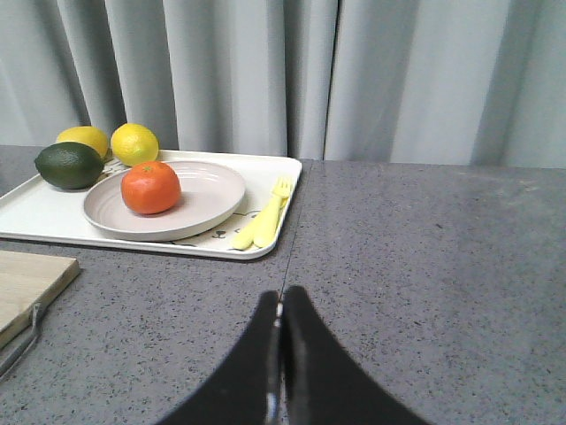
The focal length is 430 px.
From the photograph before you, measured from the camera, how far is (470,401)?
0.309 meters

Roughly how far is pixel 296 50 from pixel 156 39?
23.5 cm

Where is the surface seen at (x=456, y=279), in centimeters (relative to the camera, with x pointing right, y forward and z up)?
(17.3, 43.0, -7.5)

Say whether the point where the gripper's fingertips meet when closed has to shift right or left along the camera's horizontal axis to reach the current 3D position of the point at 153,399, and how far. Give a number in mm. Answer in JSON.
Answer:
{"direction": "left", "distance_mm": 94}

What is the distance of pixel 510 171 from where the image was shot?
0.652 m

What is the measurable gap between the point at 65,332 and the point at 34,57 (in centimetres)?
51.6

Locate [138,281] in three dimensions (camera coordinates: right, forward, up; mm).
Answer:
(-142, 438, -79)

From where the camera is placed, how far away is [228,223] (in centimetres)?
52.7

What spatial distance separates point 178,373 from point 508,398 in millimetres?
241

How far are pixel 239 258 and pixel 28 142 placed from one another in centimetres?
54.3

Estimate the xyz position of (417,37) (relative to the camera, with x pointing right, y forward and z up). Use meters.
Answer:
(0.196, 0.623, 0.234)

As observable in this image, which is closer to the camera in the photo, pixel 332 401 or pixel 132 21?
pixel 332 401

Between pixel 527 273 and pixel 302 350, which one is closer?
pixel 302 350

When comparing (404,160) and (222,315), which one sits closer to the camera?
(222,315)

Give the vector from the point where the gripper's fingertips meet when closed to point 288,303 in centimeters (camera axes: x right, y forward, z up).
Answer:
(-0.1, -1.4, 0.8)

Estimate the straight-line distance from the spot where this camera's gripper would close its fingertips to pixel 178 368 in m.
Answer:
0.256

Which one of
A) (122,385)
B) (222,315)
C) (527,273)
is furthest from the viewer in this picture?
(527,273)

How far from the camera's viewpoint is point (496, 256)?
18.23 inches

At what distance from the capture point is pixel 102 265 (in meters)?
0.465

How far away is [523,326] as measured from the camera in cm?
37.2

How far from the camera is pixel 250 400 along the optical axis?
67 millimetres

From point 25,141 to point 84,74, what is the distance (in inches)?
7.12

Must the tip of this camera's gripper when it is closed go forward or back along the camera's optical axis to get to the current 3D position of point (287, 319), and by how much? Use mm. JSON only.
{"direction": "back", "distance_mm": 22}

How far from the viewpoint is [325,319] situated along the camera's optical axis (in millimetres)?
384

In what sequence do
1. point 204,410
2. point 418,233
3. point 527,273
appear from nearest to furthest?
point 204,410 < point 527,273 < point 418,233

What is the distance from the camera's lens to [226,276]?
0.441 m

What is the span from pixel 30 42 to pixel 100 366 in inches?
22.57
